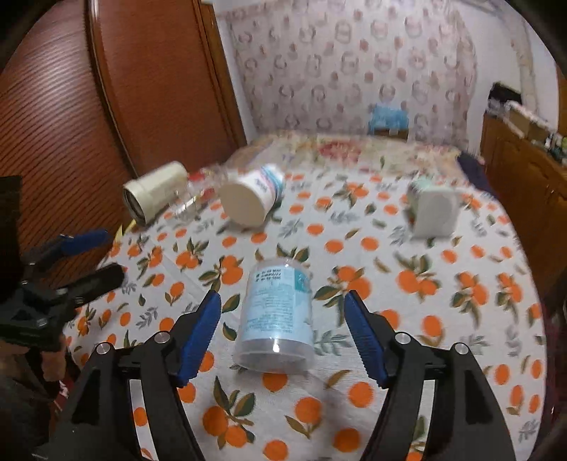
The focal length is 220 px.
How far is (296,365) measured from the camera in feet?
0.434

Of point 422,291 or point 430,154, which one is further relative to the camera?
point 430,154

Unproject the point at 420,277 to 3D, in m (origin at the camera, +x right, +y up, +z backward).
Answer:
(0.141, -0.039, -0.190)

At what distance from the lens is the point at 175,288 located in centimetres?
24.1

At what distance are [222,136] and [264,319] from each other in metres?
1.350

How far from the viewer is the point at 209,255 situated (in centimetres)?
27.3

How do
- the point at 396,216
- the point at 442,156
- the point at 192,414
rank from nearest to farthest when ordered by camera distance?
the point at 192,414 → the point at 396,216 → the point at 442,156

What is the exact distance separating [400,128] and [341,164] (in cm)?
104.8

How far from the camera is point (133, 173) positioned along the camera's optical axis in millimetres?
767

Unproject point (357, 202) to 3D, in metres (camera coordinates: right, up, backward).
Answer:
(0.106, 0.052, -0.297)

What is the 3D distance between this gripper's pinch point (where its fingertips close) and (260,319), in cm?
2.1

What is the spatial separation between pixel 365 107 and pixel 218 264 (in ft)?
6.670

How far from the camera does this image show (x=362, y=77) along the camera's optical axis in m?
1.449

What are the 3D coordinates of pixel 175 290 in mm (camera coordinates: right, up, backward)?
(-130, -62, -239)

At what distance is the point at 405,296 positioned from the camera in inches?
7.07

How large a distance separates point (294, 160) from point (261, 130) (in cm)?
136.5

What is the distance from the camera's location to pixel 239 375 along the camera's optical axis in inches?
6.14

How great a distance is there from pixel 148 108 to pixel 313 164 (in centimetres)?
85.4

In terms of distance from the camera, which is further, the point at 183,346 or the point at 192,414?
the point at 192,414

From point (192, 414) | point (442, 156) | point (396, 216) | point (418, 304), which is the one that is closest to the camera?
point (192, 414)

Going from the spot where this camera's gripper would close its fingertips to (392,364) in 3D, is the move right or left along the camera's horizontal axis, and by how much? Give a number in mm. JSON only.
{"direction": "right", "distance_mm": 38}

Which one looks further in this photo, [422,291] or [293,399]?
[422,291]

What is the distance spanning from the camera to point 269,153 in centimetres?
116.4

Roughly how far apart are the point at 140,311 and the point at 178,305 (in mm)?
62

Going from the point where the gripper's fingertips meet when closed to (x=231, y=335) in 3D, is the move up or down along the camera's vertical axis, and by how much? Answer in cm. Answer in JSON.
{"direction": "down", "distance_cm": 5.4}

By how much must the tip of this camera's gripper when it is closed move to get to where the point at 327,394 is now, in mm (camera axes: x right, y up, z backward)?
(33, -82, -4)

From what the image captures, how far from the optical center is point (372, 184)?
1.067ft
